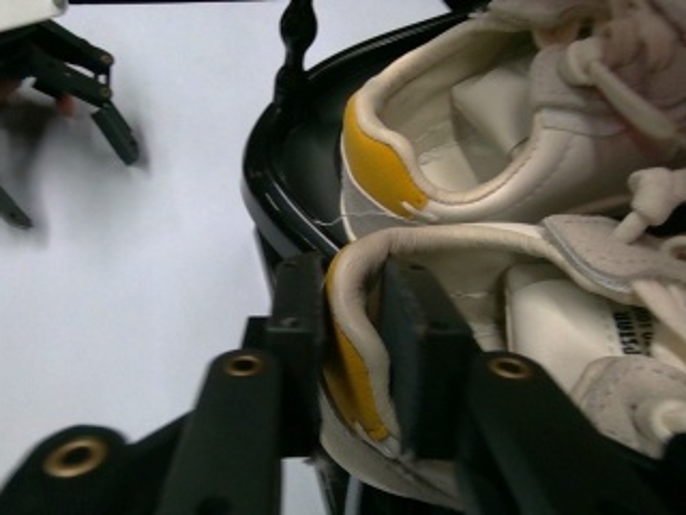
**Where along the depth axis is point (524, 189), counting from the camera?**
0.118 m

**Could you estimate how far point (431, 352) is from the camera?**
0.071 m

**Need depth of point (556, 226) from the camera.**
0.115 m

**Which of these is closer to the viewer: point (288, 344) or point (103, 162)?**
Point (288, 344)

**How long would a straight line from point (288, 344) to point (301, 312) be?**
0.007 m

